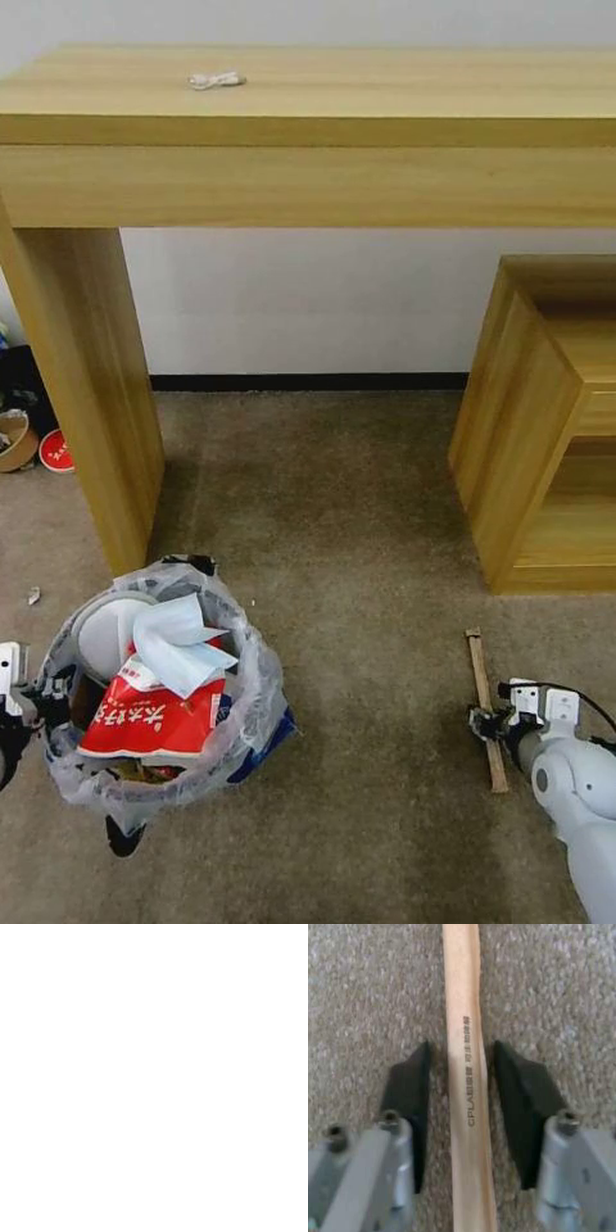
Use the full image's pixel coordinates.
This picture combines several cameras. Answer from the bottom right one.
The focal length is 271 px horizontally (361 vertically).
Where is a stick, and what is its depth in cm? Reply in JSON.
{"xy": [463, 1004], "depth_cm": 12.1}
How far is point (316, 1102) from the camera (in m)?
0.145
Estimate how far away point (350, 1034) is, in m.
0.149
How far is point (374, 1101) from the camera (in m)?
0.142
